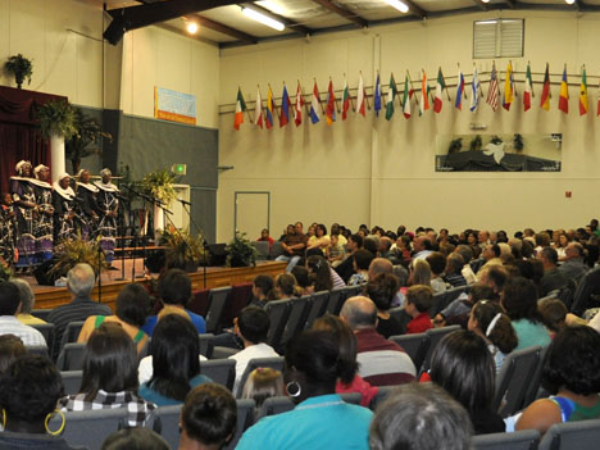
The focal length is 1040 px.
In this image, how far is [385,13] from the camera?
20664 mm

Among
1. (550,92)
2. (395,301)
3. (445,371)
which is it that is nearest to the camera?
(445,371)

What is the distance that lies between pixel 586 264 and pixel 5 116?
27.9ft

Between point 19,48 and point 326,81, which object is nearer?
point 19,48

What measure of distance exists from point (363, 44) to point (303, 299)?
13913 mm

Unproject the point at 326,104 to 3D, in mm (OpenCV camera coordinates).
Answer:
(511, -2453, 21629)

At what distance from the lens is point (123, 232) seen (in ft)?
48.7

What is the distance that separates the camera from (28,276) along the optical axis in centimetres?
1266

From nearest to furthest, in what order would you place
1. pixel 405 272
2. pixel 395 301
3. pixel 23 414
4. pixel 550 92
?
pixel 23 414
pixel 395 301
pixel 405 272
pixel 550 92

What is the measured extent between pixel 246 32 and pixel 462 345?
62.0 ft

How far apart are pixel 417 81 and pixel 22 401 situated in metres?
18.6

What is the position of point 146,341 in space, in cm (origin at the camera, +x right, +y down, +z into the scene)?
(-82, 63, 550)

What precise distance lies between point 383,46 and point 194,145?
4.28 meters

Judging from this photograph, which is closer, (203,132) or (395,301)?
(395,301)

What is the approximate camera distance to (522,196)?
20257 mm

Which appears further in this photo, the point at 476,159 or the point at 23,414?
the point at 476,159

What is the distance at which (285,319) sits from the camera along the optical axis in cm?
800

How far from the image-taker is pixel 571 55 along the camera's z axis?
65.6 feet

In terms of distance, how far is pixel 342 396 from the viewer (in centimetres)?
381

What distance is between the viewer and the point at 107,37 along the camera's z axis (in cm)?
1826

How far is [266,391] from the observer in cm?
395

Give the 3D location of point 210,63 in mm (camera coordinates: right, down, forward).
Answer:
(-1922, -3440, 22356)

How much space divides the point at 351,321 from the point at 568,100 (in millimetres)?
15583
